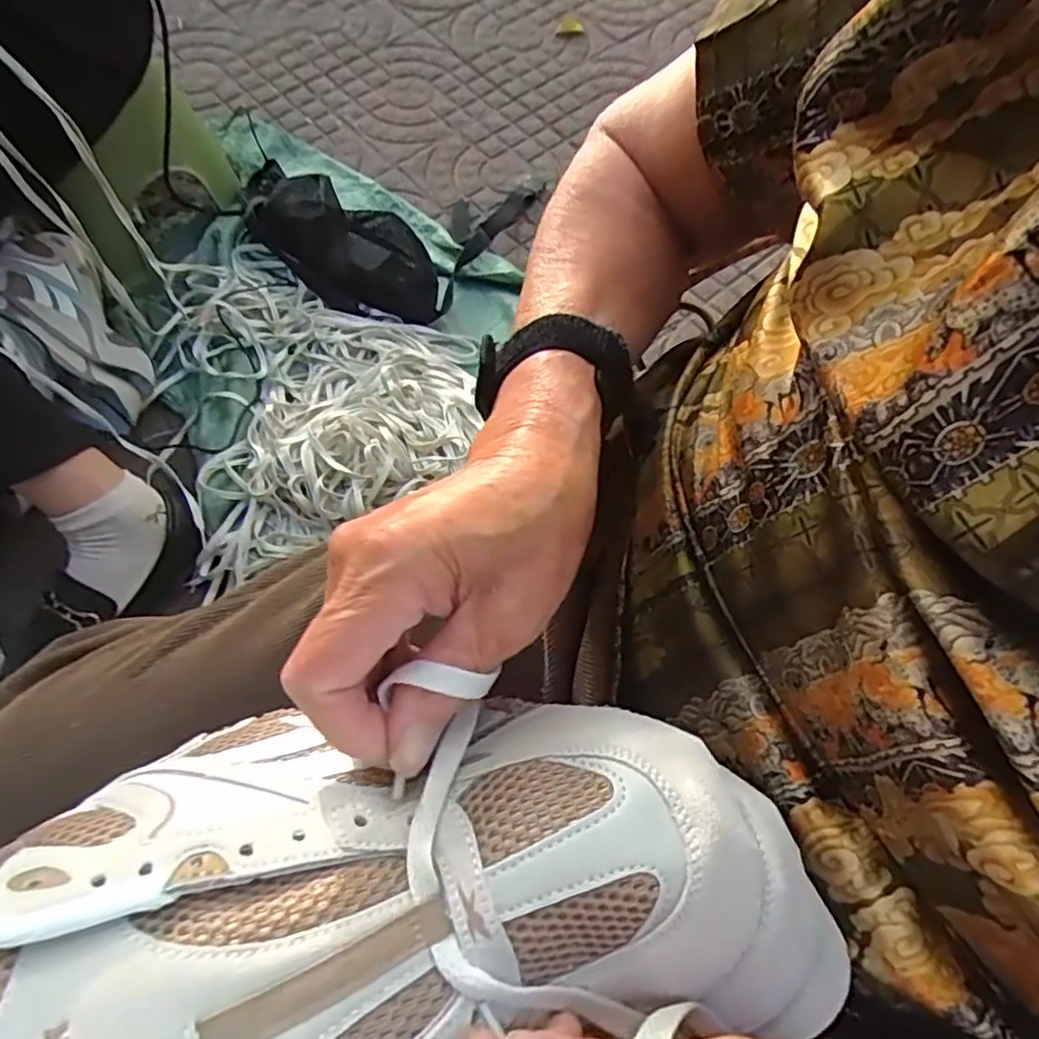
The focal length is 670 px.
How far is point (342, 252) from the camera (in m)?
0.828
